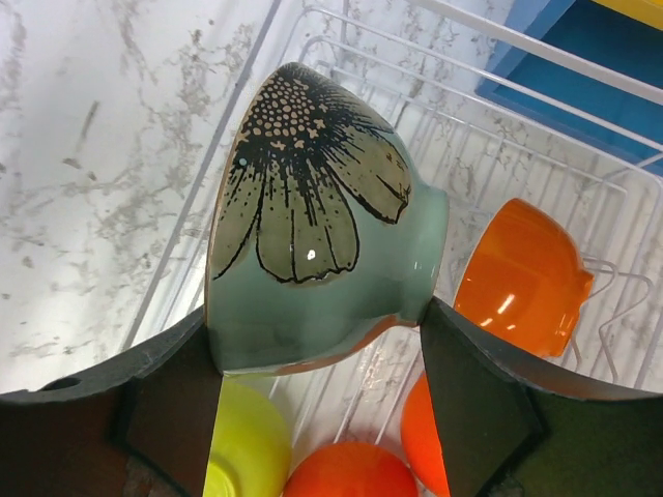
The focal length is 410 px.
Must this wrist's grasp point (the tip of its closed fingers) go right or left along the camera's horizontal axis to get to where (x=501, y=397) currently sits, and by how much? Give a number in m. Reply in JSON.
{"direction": "right", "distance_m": 0.035}

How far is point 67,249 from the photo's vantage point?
34.0 centimetres

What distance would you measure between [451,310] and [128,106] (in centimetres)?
33.6

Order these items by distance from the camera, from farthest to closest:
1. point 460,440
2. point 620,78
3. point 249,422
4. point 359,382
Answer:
point 359,382 > point 249,422 > point 620,78 > point 460,440

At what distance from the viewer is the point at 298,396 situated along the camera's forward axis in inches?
13.13

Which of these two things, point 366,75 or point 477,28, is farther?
point 366,75

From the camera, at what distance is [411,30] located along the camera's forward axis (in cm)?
35.0

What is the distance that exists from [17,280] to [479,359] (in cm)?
38.8

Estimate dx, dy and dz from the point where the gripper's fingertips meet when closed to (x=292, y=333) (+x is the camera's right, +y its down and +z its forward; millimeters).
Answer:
(-9, 3, -34)

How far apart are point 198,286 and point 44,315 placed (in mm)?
133

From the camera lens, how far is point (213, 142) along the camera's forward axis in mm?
345

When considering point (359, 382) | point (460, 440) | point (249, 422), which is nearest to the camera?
point (460, 440)

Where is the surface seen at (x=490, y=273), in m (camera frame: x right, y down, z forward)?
(0.088, 0.013, 0.222)

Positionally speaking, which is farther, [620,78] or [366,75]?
[366,75]

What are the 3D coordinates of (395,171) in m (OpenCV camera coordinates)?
(0.020, -0.023, 0.121)

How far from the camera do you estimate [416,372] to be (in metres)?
0.33

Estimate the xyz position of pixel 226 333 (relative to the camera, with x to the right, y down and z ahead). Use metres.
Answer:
(-0.029, 0.024, 0.113)

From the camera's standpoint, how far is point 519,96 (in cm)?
33.4

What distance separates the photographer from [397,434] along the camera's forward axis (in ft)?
1.09

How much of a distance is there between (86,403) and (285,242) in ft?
0.19

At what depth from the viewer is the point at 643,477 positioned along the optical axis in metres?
0.05

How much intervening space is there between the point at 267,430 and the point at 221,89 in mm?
277

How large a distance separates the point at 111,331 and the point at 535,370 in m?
0.34

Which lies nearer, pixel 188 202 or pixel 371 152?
pixel 371 152

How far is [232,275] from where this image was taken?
0.343ft

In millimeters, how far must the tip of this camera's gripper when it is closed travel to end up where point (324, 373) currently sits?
202

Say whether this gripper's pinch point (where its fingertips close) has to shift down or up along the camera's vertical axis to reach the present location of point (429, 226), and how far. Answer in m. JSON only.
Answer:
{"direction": "up", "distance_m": 0.028}
